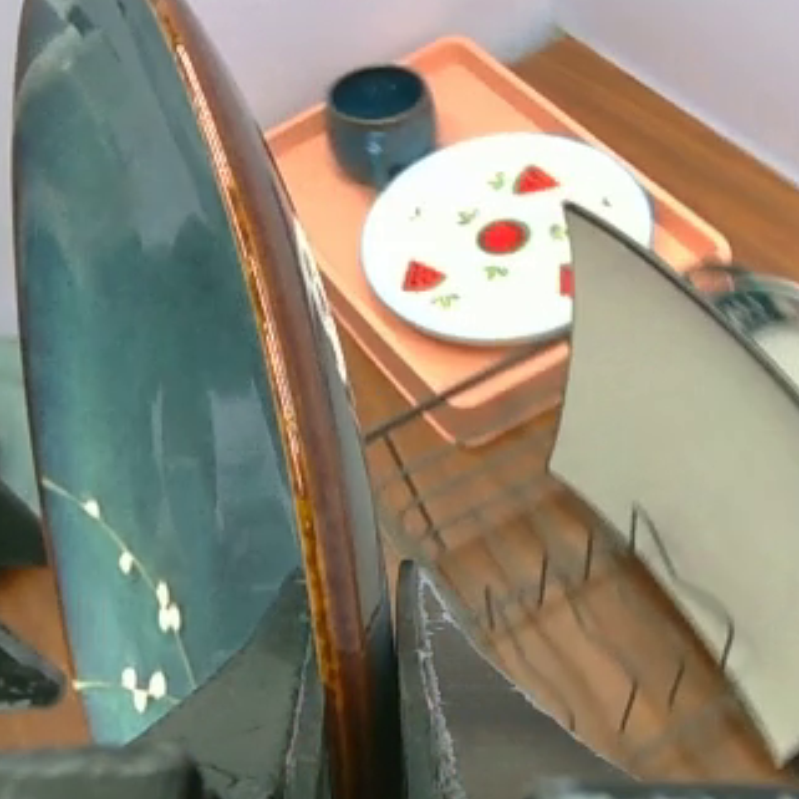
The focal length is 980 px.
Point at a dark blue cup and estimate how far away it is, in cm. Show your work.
Position in the image: (382, 103)
Edges: (329, 135), (434, 117)
Size in pixels = √((434 − 329)² + (135 − 117)²) = 107 px
Actual size ≈ 8.0 cm
Distance = focal length × actual size / size in pixels = 980 × 8.0 / 107 = 73.3 cm
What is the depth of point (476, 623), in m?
0.577
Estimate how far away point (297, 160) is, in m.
0.800
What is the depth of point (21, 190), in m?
0.239
